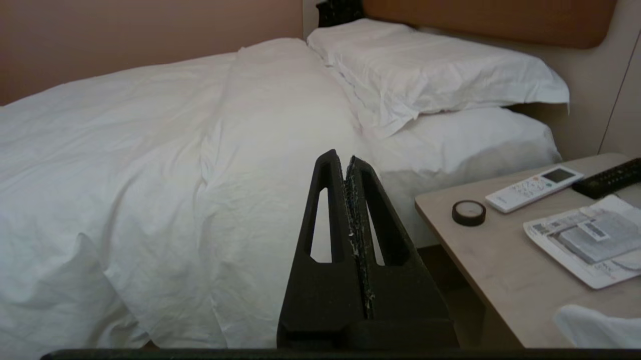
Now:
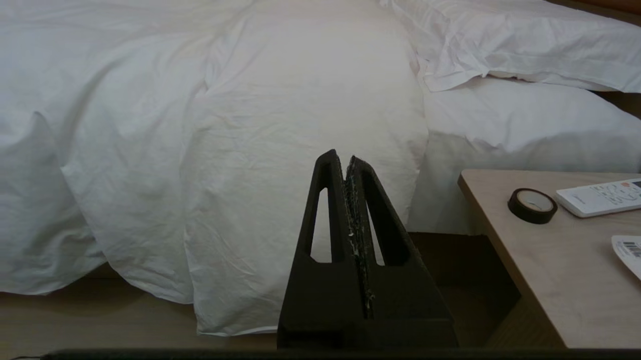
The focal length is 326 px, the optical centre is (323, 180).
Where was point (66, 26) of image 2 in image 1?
[82, 156]
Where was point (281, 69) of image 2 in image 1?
[258, 156]
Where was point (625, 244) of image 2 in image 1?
[534, 227]
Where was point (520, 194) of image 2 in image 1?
[458, 206]
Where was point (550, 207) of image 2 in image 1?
[481, 211]
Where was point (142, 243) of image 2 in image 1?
[178, 317]
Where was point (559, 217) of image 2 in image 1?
[490, 216]
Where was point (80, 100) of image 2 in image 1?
[110, 216]
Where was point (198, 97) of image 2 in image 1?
[201, 192]
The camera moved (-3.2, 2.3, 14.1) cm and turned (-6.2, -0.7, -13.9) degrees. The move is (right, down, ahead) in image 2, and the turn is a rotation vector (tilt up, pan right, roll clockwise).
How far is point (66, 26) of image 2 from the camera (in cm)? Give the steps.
Match in image 1: (82, 156)
Lens distortion: small
Without the rotation = (82, 156) rotated by (6.2, 0.7, 13.9) degrees = (100, 63)
Shift in y = 63 - 26 = 37 px
Pixels from centre = 63 - 180 = -117 px
Depth = (focal length * move down - pixels from centre * move ahead) / shift = (326 * 2.3 - (-117) * 14.1) / 37 = (749.8 - (-1649.7)) / 37 = 2399.5 / 37 = 64.9 cm
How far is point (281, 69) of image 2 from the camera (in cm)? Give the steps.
Match in image 1: (258, 156)
Lens distortion: small
Without the rotation = (258, 156) rotated by (6.2, 0.7, 13.9) degrees = (273, 106)
Shift in y = 106 - 69 = 37 px
Pixels from centre = 106 - 180 = -74 px
Depth = (focal length * move down - pixels from centre * move ahead) / shift = (326 * 2.3 - (-74) * 14.1) / 37 = (749.8 - (-1043.4)) / 37 = 1793.2 / 37 = 48.5 cm
